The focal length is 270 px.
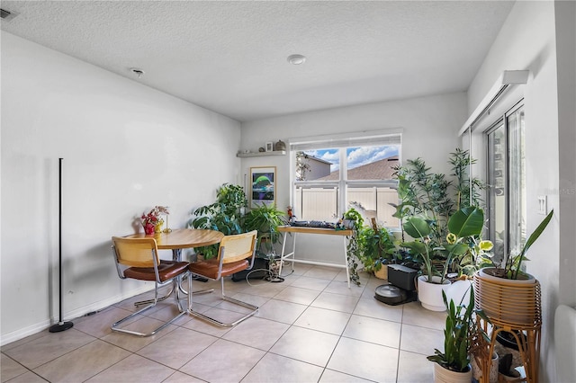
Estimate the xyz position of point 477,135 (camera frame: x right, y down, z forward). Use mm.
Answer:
(2221, -659, 3135)

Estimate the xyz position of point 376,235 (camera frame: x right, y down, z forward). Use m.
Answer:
(1.23, 0.60, 3.71)

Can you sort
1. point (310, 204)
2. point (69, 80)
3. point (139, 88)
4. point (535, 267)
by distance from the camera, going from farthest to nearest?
point (310, 204)
point (139, 88)
point (69, 80)
point (535, 267)

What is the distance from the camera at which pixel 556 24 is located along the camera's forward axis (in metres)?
1.36

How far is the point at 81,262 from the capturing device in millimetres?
2689

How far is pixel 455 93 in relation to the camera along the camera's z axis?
11.6 feet

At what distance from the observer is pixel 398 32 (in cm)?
220

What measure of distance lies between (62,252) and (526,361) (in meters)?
3.60

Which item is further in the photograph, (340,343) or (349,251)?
(349,251)

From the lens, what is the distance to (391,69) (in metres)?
2.87

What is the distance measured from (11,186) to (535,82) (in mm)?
3850

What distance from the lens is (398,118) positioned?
12.6ft

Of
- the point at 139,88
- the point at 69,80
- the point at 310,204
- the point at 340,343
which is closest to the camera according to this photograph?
the point at 340,343

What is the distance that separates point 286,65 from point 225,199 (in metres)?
2.38

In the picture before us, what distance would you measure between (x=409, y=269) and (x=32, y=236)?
3705 millimetres

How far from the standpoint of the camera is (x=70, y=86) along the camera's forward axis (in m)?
2.60

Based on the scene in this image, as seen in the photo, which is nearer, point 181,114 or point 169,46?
point 169,46

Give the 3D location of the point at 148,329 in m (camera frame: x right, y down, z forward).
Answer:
(-1.25, 1.24, 2.40)

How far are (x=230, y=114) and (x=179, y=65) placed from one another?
5.90 feet

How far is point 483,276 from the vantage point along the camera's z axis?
1506 mm

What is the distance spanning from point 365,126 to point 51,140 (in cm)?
374

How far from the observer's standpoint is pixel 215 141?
4.45 m
